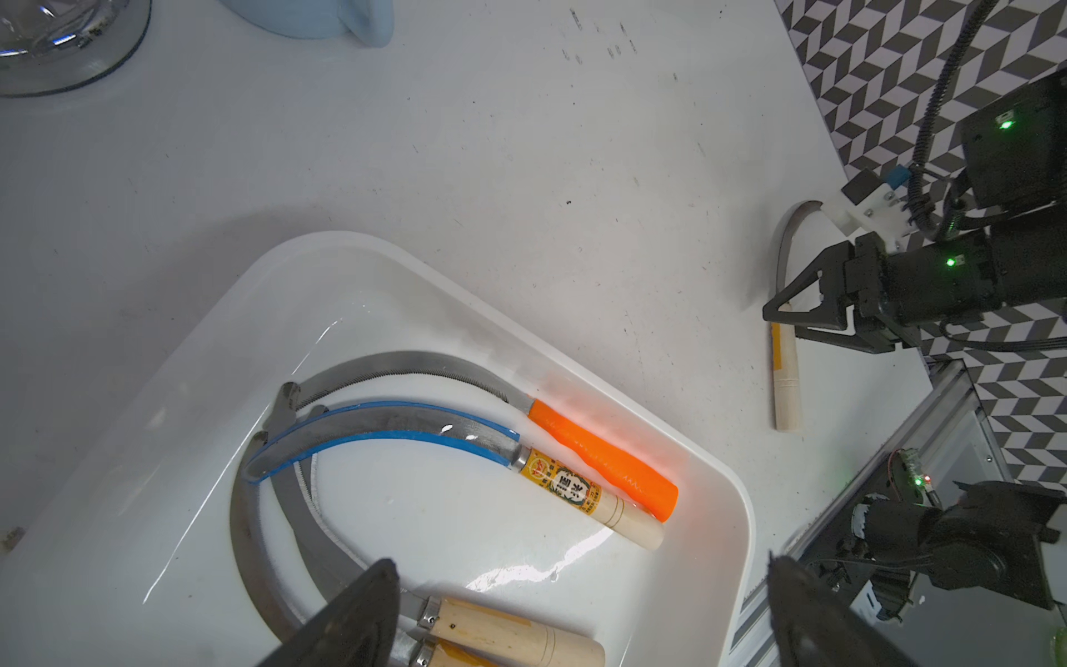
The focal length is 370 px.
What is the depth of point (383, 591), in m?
0.087
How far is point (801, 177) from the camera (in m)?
0.458
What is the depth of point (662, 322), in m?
0.359
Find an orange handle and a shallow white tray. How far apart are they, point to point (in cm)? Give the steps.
Orange handle: at (620, 466), depth: about 30.0 cm
Shallow white tray: at (120, 582), depth: about 19.8 cm
Difference across the image: about 28.3 cm
Depth difference = 30.0 - 19.8 = 10.2 cm
Straight-line distance = sqrt(difference across the image^2 + depth difference^2) = sqrt(28.3^2 + 10.2^2) = 30.1 cm
